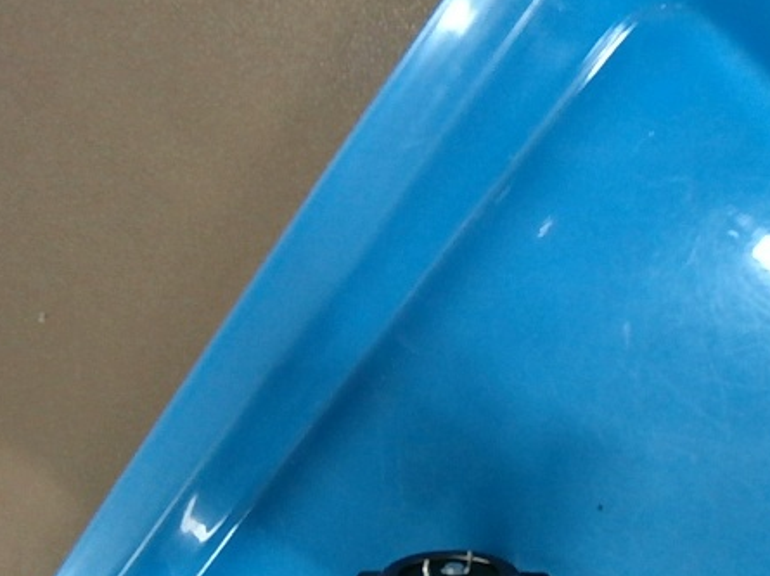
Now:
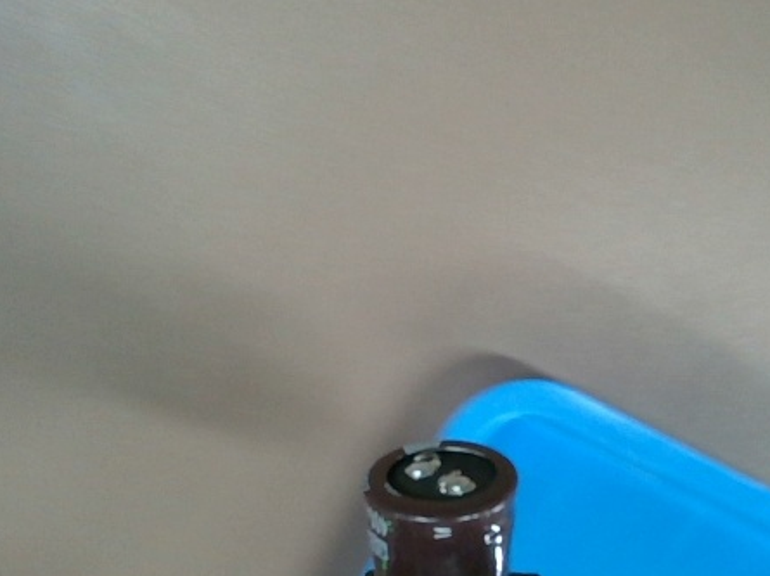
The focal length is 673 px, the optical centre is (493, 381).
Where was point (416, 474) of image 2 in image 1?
moved
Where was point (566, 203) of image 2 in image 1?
out of view
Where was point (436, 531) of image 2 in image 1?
moved
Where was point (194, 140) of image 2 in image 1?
out of view
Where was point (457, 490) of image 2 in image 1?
moved
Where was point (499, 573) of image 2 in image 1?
moved
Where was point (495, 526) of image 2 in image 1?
moved
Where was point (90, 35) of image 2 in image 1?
out of view
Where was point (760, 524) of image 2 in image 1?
out of view
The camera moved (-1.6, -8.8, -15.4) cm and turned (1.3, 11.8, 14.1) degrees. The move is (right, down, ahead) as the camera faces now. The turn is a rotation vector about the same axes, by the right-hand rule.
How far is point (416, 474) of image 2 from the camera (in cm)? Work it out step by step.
Match in image 1: it moved, so can't triangulate
Depth by eye ≈ 13.1 cm
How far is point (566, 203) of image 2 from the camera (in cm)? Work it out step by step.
Match in image 1: out of view, so can't triangulate
Depth by eye ≈ 26.8 cm
